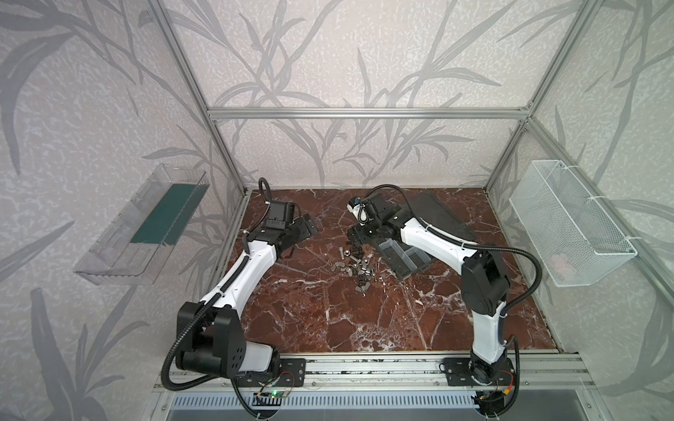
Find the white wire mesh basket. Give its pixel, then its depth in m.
(586, 251), 0.615 m
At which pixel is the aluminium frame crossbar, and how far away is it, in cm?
(228, 112), 96.2 cm
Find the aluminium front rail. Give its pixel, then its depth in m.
(319, 373), 0.766 m
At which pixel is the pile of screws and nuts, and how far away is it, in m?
(355, 264), 0.969 m
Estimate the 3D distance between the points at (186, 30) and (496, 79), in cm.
100.9
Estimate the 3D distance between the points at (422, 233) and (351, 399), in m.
0.508
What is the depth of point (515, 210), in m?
0.898
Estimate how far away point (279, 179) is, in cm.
125.0
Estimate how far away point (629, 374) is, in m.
0.644
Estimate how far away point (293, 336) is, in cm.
82.0
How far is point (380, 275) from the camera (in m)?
0.952
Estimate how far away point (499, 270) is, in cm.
52.8
